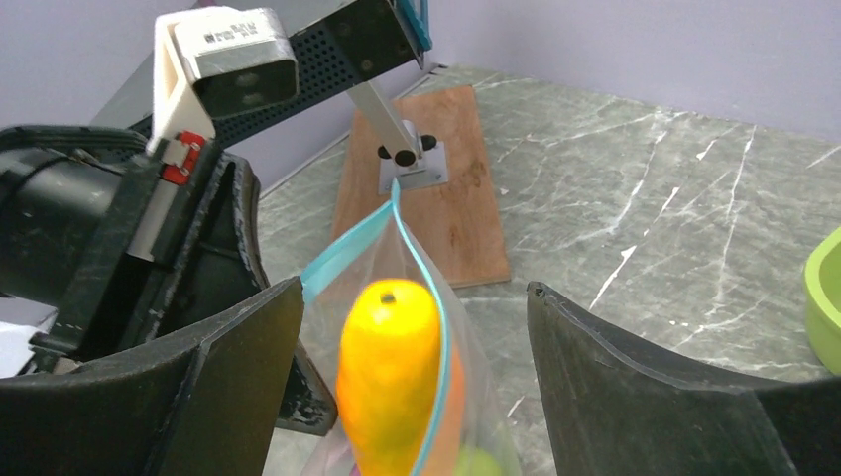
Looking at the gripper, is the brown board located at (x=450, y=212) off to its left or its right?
right
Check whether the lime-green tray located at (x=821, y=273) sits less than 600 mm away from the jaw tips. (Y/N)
Y
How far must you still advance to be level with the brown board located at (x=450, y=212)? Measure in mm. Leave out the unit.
297
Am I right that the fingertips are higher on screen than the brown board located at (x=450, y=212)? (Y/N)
N
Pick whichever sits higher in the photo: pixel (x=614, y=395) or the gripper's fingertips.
the gripper's fingertips
